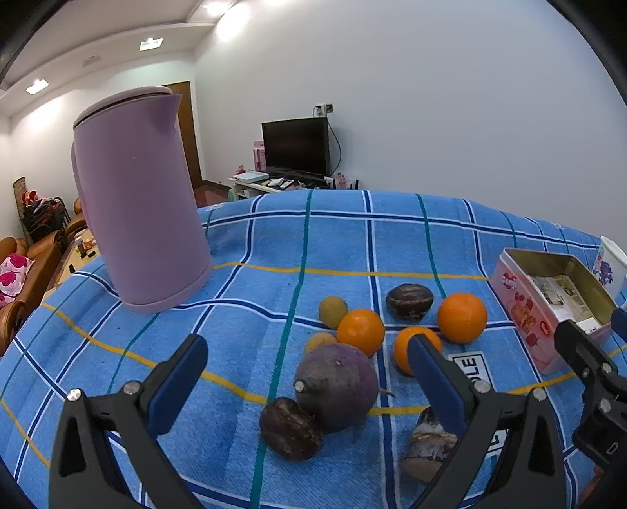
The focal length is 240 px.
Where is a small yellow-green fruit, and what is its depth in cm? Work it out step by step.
Location: (332, 310)
Edges: (323, 323), (340, 297)
Apparent span = √((340 - 323)² + (323 - 297)²) = 31 px
Actual span ≈ 2.6 cm
Distance = focal length · actual span / apparent span = 240 · 2.6 / 31 = 20.1 cm
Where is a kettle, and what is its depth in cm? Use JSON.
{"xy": [131, 177], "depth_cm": 16.0}
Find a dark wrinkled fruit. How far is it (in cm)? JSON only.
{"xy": [290, 432], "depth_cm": 10.0}
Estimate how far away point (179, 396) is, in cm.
7.4
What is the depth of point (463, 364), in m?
0.153
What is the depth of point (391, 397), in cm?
14.2
